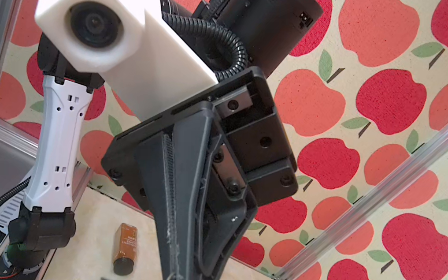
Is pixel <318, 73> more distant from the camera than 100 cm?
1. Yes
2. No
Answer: 2. No
